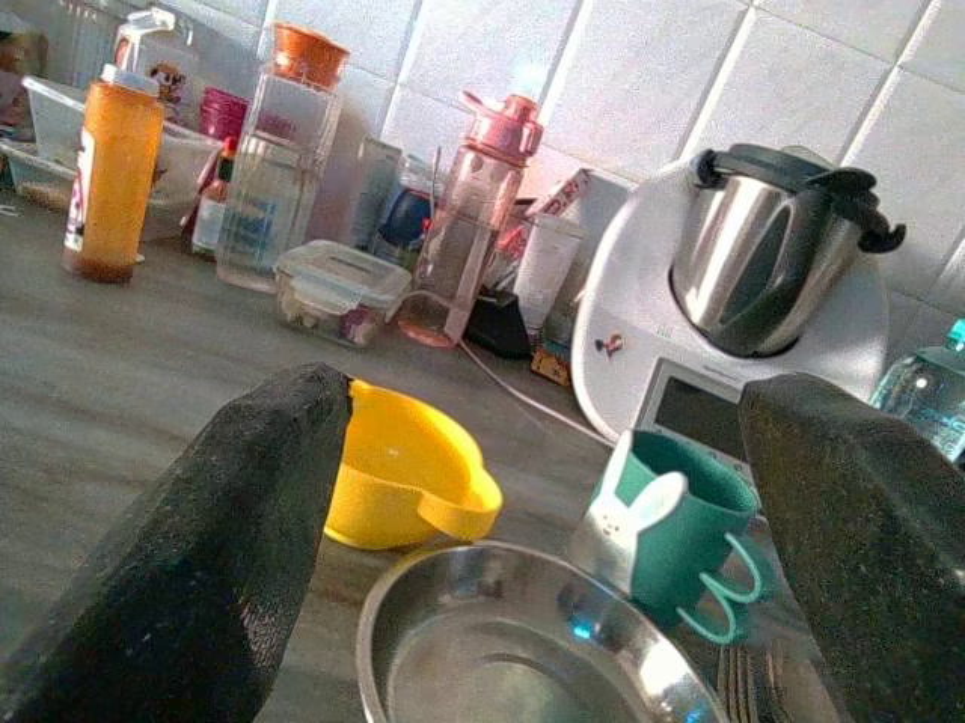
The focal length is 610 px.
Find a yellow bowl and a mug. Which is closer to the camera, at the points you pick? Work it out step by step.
Yellow bowl: at (397, 436), depth ≈ 36.1 cm
Mug: at (668, 512), depth ≈ 30.2 cm
Depths: 30.2 < 36.1
Answer: mug
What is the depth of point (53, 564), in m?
0.24
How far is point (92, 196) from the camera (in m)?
0.46
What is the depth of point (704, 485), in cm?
36.1
